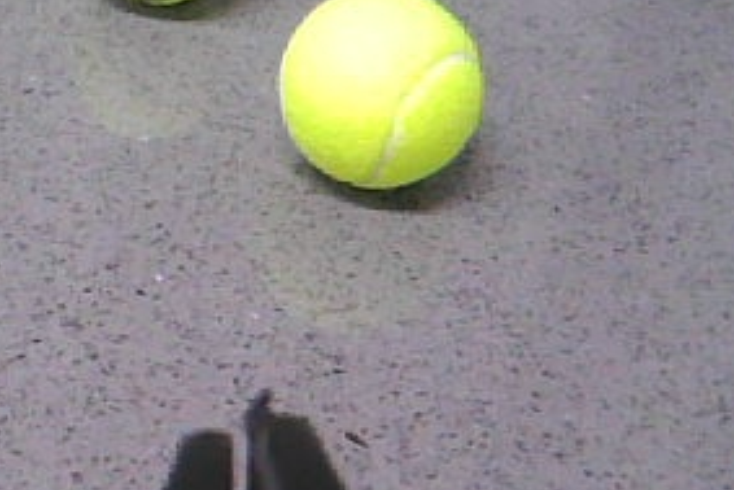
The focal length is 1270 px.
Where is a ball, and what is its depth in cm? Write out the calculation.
Pixel: (379, 86)
Edge pixels: (278, 88), (486, 88)
Span in pixels = 486 - 278 = 208 px
True span: about 6.6 cm
Distance = focal length * true span / span in pixels = 1270 * 6.6 / 208 = 40.3 cm
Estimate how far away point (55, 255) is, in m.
0.381
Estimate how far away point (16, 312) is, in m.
0.358
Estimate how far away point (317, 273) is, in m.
0.387
